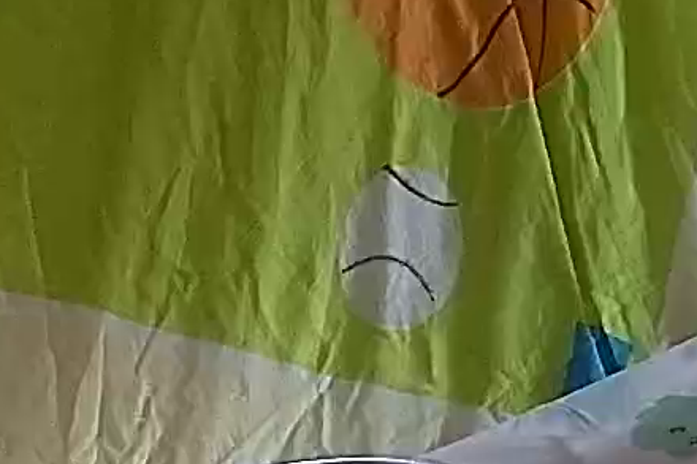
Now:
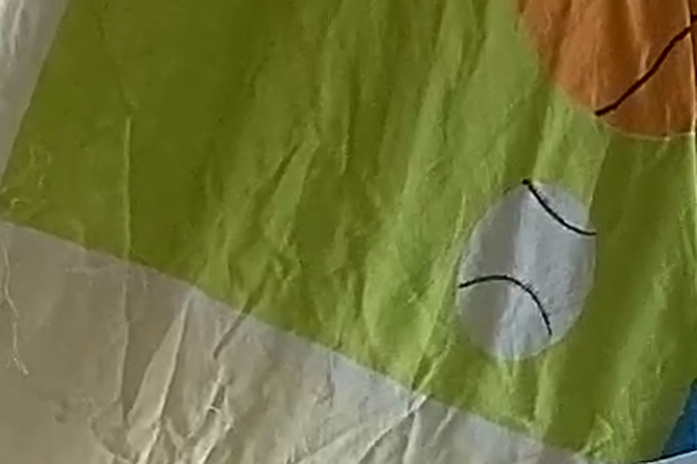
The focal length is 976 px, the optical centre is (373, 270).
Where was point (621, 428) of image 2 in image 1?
[517, 377]
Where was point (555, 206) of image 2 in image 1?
[416, 185]
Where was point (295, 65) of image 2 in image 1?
[164, 98]
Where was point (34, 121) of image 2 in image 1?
out of view
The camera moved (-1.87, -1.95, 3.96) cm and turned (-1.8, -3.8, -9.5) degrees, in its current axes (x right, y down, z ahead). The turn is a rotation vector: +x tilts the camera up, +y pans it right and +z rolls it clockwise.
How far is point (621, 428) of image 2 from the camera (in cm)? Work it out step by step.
Match in image 1: (517, 377)
Lens distortion: too large to triangulate
Depth by eye ≈ 40.8 cm
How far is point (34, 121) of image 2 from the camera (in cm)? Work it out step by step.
Match in image 1: out of view, so can't triangulate
Depth by eye ≈ 35.5 cm
